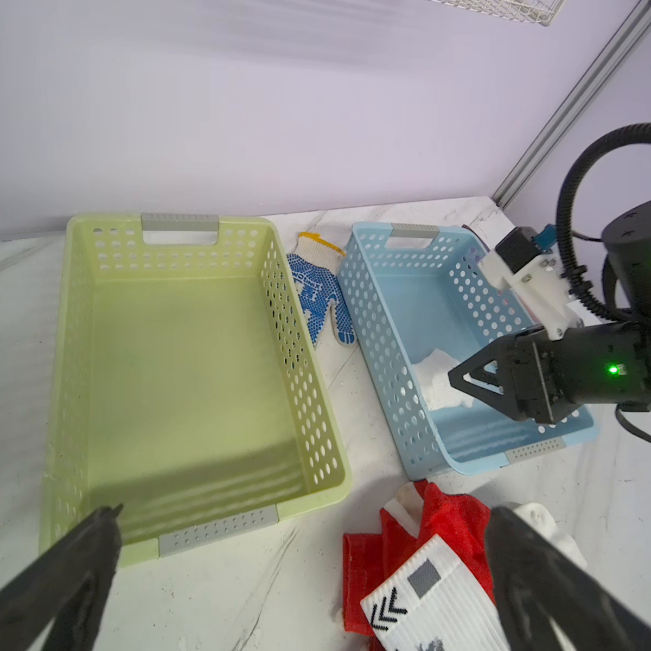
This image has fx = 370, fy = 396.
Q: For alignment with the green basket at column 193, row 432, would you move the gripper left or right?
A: Left.
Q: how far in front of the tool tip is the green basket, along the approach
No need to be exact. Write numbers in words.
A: Twenty-one centimetres.
